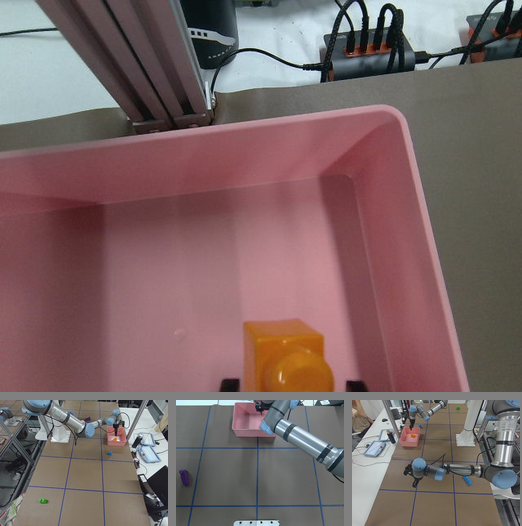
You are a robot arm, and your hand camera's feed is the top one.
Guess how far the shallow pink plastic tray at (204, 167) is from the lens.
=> 26.9 cm
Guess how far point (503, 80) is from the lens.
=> 33.5 cm
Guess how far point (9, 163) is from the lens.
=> 22.6 cm
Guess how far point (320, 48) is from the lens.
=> 47.2 cm
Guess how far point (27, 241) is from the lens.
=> 30.7 cm
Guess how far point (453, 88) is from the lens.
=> 33.5 cm
